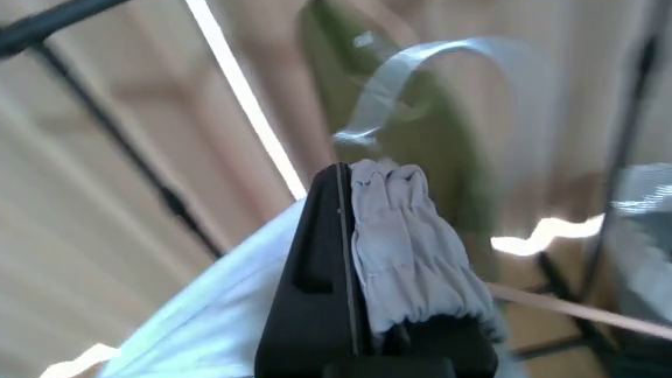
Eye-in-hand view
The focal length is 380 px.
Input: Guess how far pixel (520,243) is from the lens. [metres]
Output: around 1.115 metres
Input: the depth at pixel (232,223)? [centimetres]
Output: around 93.2 centimetres
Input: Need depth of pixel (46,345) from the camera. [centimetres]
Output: around 124.1 centimetres
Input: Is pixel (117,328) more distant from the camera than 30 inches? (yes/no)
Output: yes
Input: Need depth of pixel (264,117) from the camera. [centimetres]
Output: around 73.6 centimetres
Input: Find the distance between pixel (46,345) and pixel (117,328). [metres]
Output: around 0.269 metres
